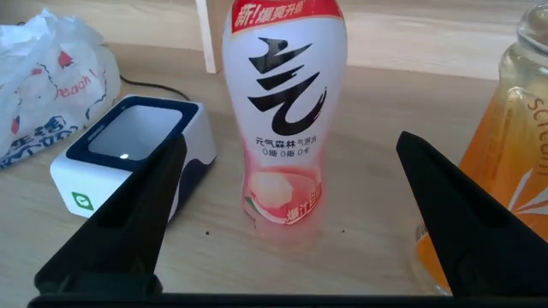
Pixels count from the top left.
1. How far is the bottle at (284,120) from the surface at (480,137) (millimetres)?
98mm.
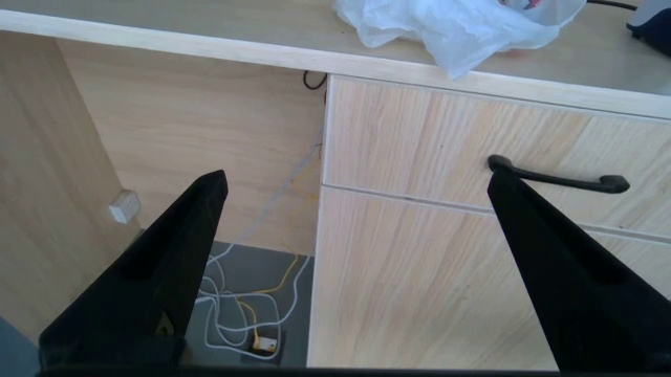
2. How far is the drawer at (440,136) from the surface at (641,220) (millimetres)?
231mm.
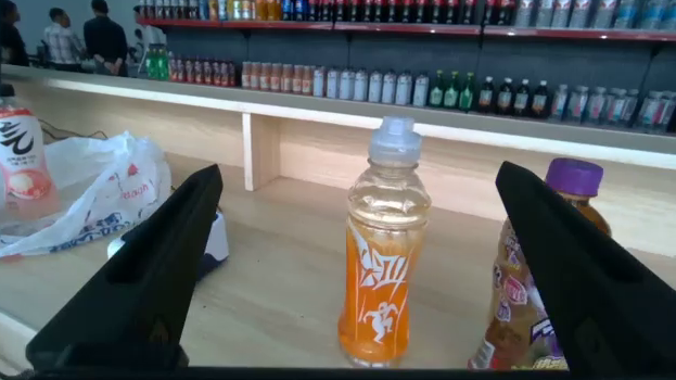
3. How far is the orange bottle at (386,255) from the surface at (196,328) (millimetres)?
205mm.
